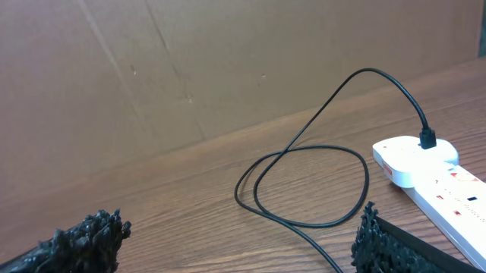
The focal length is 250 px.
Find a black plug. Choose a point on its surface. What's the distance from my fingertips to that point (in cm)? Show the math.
Where the fingertips would meet: at (240, 225), depth: about 9.5 cm
Black plug: at (427, 135), depth: about 26.8 cm
Ahead = object depth - fingertip depth = 26.8 - 9.5 = 17.3 cm
Right of the fingertips: about 20.6 cm
Down from the fingertips: about -3.5 cm
Total distance = sqrt(ahead^2 + right^2 + down^2) = sqrt(17.3^2 + 20.6^2 + (-3.5)^2) = 27.1 cm
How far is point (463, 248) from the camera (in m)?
0.219
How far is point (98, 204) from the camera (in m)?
0.553
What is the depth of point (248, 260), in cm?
29.3
